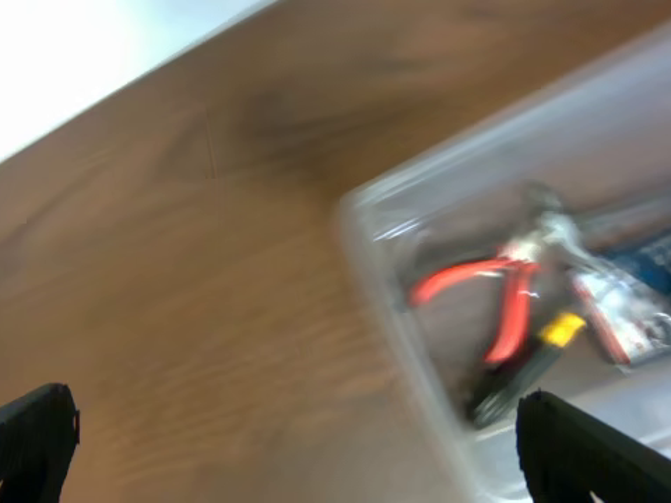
Relative to the gripper's fingertips, the container at (632, 127) is positioned 249 mm to the right, 8 mm up and 271 mm forward.
